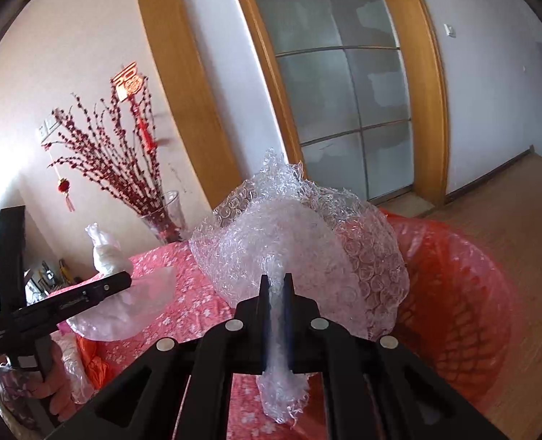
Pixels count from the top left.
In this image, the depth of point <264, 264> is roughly 0.130 metres.
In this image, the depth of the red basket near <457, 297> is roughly 0.207 metres.
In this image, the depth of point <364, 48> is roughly 0.931 metres.
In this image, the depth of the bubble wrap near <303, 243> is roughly 0.136 metres.
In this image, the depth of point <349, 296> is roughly 0.131 metres.
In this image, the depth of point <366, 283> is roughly 0.139 metres.
